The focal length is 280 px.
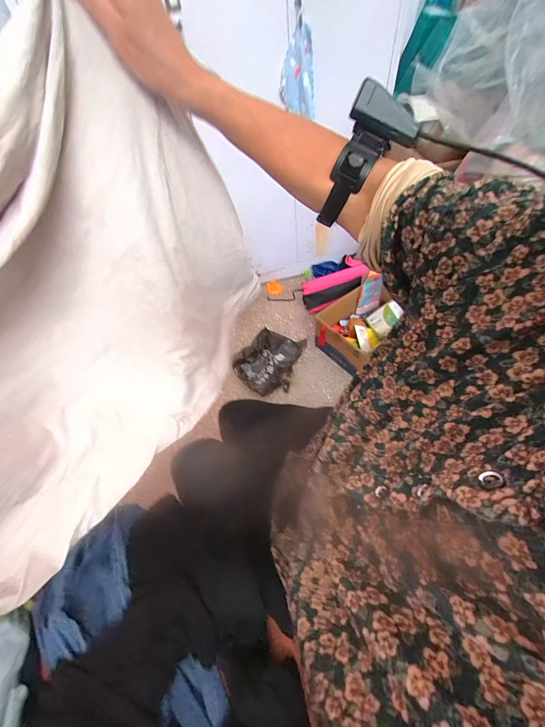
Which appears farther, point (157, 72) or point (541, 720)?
point (157, 72)

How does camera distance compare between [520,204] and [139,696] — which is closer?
[520,204]

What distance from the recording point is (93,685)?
39.5 centimetres

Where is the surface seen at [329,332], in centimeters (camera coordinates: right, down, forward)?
(22.4, -12.2, 108.4)

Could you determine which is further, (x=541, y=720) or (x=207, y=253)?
(x=207, y=253)

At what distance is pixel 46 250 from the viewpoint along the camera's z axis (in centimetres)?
29.5

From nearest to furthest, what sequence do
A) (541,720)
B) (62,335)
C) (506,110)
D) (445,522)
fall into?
1. (541,720)
2. (445,522)
3. (62,335)
4. (506,110)

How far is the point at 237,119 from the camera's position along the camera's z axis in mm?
276

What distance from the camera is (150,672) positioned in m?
0.41

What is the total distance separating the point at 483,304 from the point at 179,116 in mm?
374

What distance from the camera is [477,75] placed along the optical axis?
0.60 meters

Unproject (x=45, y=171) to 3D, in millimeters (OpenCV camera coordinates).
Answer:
(-209, -177, 253)

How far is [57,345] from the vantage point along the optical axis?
0.34 metres

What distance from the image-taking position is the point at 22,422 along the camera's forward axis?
12.75 inches

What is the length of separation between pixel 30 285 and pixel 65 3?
24.6 centimetres

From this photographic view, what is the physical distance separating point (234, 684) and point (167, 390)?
0.43m

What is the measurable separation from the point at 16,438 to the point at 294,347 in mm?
1030

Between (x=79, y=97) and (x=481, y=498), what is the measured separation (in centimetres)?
44.1

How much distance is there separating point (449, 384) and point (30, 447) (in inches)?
17.71

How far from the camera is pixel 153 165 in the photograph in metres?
0.31

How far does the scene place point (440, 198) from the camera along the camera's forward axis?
0.22 meters

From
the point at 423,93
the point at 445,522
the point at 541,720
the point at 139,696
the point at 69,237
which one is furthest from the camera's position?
the point at 423,93

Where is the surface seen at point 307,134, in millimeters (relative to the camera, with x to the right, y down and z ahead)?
(35, -232, 280)
